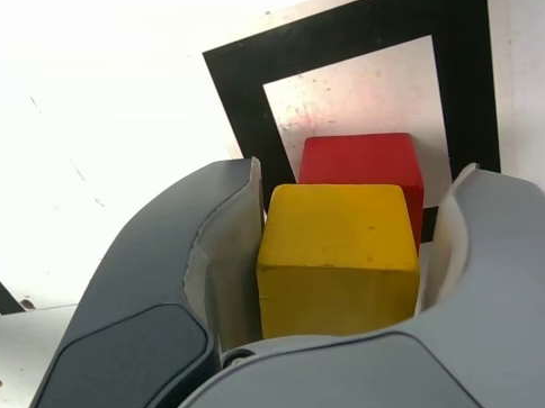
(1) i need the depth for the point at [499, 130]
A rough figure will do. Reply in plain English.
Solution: Looks like 7 in.
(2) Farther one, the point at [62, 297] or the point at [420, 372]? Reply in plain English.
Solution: The farther one is the point at [62, 297].
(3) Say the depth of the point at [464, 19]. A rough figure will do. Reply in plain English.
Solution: The point at [464, 19] sits about 6 in away.
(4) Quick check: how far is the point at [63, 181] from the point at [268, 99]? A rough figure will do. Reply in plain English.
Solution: ~4 in
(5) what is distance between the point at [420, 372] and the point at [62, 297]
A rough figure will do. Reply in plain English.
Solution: That's roughly 9 in.
